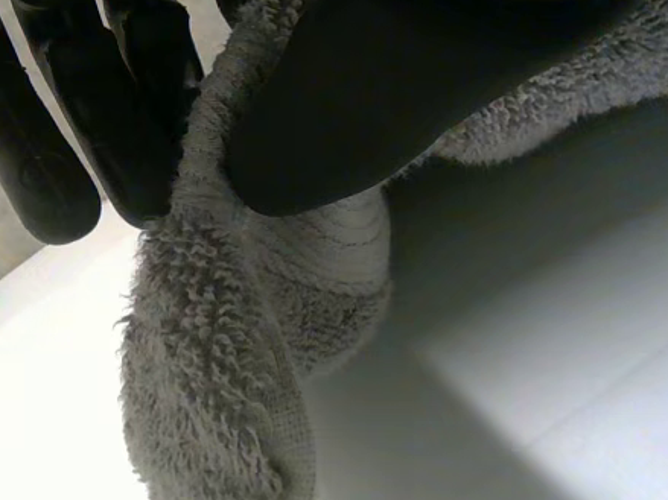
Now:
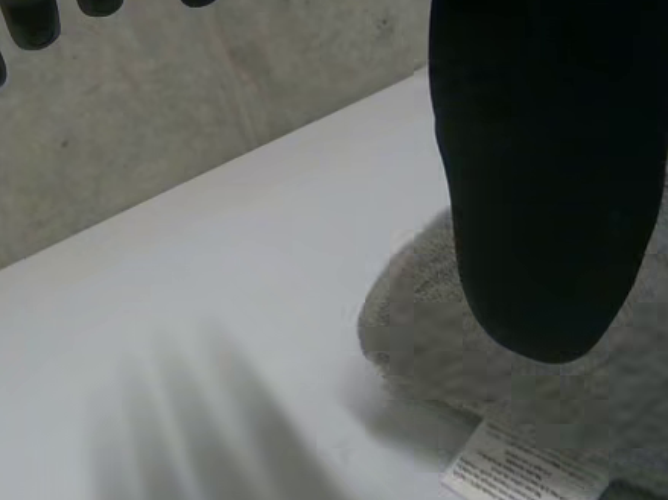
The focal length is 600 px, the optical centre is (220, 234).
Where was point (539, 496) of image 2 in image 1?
out of view
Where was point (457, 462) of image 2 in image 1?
out of view
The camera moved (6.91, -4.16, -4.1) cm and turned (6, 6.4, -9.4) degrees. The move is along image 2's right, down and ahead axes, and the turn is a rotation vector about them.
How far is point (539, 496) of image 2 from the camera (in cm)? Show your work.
In image 1: out of view, so can't triangulate
Estimated depth ≈ 18.2 cm
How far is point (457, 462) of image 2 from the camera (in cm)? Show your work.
In image 1: out of view, so can't triangulate
Estimated depth ≈ 20.4 cm
